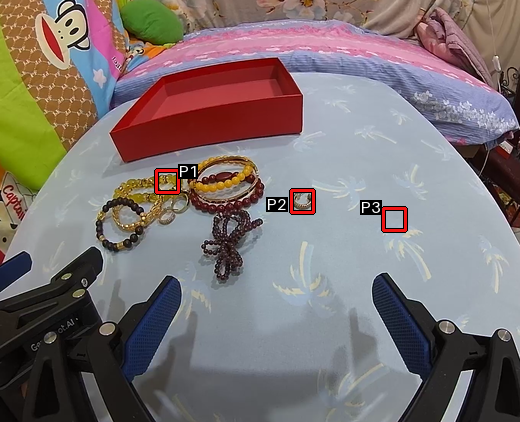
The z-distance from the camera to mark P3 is eighteen centimetres.
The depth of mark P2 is twenty-one centimetres.
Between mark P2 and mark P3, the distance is eight centimetres.
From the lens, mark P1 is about twenty-four centimetres away.
